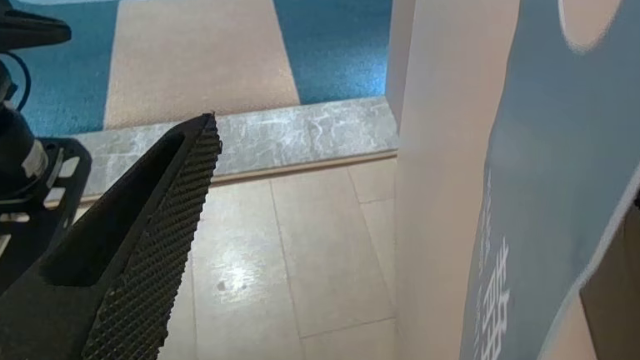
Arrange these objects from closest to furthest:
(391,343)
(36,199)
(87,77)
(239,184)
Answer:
(36,199)
(391,343)
(239,184)
(87,77)

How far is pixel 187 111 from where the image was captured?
156.8 centimetres

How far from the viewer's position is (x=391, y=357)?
1.042 meters

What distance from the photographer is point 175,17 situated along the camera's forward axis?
1917mm

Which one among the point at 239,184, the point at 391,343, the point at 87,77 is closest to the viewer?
the point at 391,343

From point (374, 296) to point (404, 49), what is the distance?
560mm

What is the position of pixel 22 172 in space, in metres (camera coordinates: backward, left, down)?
(-0.614, 0.321, -0.009)

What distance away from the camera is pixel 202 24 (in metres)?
1.878

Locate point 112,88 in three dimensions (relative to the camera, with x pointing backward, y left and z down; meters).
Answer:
(-1.648, 0.609, -0.270)

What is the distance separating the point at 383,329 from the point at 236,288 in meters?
0.325

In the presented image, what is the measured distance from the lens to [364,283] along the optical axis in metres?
1.157

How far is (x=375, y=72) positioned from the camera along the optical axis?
1660 mm

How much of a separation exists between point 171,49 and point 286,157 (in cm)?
65.4

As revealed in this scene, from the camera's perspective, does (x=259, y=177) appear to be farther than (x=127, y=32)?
No

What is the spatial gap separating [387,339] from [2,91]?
78.7cm

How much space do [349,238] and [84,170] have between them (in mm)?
683

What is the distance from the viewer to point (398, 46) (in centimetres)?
129.2

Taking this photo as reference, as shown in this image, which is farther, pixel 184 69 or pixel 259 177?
pixel 184 69

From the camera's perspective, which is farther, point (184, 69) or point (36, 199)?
point (184, 69)

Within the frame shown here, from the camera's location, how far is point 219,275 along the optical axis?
119.3 centimetres

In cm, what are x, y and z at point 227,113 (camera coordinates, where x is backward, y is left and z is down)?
(-154.9, 25.9, -18.7)

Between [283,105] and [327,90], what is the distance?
141 millimetres

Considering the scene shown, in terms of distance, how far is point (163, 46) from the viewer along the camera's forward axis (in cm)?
179.4
